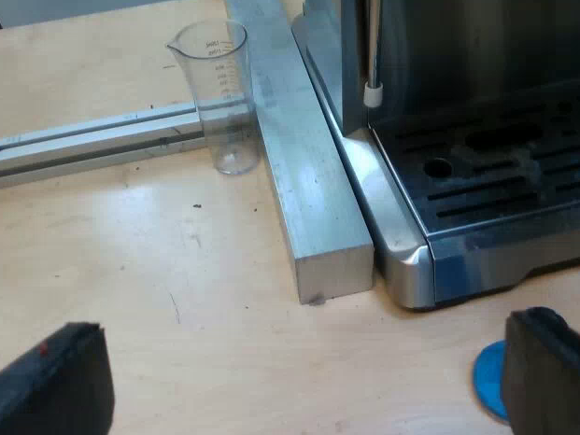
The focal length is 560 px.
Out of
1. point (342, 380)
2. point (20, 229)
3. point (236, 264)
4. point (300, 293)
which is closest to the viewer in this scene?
point (342, 380)

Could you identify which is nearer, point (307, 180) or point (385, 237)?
point (385, 237)

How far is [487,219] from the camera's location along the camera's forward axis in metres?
0.351

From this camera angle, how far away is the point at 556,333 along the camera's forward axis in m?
0.102

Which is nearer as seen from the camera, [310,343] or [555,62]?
[310,343]

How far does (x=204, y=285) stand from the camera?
1.340 feet

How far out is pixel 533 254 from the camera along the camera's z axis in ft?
1.162

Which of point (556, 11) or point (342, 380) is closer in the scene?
point (342, 380)

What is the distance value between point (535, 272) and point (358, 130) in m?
0.160

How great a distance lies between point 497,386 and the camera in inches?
12.67

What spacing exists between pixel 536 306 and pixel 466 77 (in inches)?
6.62

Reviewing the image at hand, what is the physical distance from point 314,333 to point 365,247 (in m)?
0.068

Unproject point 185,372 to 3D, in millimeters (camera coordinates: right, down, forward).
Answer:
(-67, 100, 363)

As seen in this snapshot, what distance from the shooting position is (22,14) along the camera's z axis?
2.793ft

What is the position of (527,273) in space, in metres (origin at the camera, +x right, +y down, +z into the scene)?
(0.152, 0.036, 0.363)

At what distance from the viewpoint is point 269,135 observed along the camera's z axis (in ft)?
1.421

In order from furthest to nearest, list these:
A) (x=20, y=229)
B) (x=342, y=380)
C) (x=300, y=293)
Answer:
(x=20, y=229)
(x=300, y=293)
(x=342, y=380)

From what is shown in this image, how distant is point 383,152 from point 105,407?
31.6cm

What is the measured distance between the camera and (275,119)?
447 millimetres

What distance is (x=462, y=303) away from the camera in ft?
1.242

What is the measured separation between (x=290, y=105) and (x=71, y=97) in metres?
0.256

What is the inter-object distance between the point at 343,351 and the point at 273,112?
0.198 meters

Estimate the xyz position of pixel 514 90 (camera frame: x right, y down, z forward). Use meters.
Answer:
(0.168, -0.096, 0.431)
